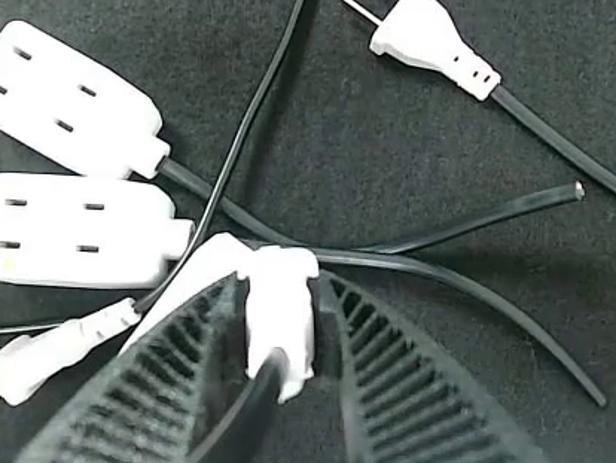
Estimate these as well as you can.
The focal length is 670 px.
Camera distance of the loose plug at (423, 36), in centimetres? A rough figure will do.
Around 20 centimetres.
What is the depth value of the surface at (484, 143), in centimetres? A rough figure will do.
Around 20 centimetres.
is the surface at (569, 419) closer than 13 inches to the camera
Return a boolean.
True
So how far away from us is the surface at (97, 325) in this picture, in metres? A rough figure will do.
Around 0.18 metres.
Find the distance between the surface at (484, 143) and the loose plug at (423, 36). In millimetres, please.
Around 36 millimetres.
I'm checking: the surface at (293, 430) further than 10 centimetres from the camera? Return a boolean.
True
